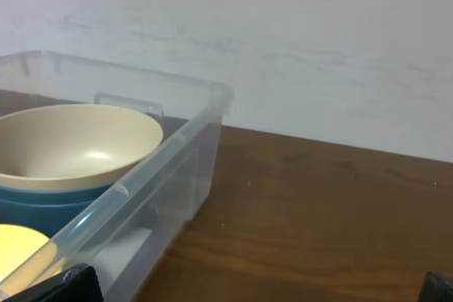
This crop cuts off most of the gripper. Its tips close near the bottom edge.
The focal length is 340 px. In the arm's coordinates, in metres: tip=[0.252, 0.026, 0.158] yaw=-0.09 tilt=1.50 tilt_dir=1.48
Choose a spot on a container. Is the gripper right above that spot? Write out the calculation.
Container: pixel (107, 226)
Spot straight below the gripper: below the picture
Error right in the picture: about -0.080 m
Error up in the picture: about 0.081 m
Picture right, in the arm's axes = (cos(yaw), sin(yaw)) = (cos(-0.09), sin(-0.09)) = (0.996, -0.090)
Picture up, in the arm's axes = (-sin(yaw), cos(yaw)) = (0.090, 0.996)
Move = error right * picture right + error up * picture up = -0.080 * (0.996, -0.090) + 0.081 * (0.090, 0.996) = (-0.072, 0.088) m
New position = tip + move = (0.252, 0.026) + (-0.072, 0.088) = (0.180, 0.114) m
Length of the move = sqrt((-0.072)^2 + 0.088^2) = 0.114 m
Lined up (within 0.02 m)? 0.114 >= 0.02, so no
